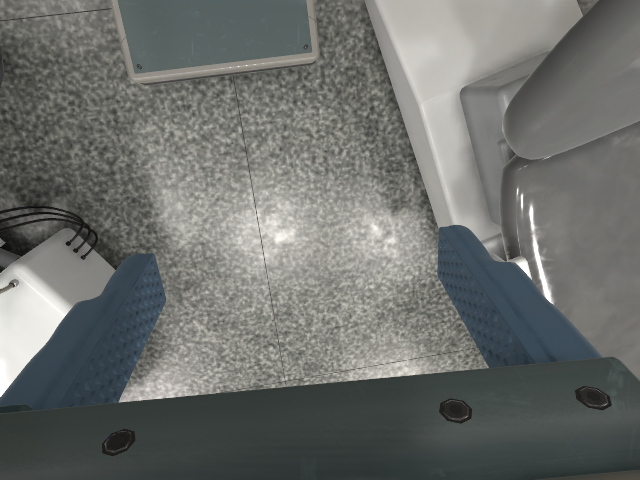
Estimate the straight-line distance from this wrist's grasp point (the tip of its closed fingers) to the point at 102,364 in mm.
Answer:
72

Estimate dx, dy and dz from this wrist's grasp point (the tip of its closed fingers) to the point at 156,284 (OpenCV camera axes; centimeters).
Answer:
(-4.9, 0.7, -0.6)

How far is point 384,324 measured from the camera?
5.117ft

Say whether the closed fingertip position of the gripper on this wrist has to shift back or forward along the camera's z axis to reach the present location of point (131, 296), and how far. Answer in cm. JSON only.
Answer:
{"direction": "back", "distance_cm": 2.7}

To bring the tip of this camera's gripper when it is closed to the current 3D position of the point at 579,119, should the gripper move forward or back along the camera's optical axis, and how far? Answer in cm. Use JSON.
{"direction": "forward", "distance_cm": 48.7}

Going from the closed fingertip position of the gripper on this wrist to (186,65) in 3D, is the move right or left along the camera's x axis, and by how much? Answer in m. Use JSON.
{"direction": "left", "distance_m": 0.288}

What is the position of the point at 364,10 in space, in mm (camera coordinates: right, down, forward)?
(122, -629, 1251)

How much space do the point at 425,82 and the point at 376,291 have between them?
2.235 ft

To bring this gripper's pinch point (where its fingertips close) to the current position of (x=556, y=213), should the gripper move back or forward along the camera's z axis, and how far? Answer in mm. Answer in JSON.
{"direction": "forward", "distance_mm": 745}

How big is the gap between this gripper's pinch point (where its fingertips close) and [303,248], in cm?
127.8

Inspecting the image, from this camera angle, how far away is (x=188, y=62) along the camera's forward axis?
101.0cm

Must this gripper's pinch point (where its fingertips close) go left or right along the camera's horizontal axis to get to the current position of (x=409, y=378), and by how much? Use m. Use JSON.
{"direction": "right", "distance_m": 0.022}

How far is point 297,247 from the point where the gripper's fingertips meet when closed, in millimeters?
1276

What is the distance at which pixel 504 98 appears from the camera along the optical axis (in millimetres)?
961

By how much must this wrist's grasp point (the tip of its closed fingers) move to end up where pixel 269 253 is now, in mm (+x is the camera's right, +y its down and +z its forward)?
(-151, 34, 1269)

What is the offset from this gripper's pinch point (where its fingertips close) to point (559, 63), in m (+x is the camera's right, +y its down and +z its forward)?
(0.294, -0.220, 0.384)

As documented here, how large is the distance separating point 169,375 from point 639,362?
4.396 ft

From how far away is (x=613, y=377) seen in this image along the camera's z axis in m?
0.072

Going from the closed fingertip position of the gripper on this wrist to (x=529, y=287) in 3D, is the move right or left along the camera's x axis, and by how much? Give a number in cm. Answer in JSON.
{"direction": "right", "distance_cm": 6.2}

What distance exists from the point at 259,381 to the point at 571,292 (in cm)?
102.6
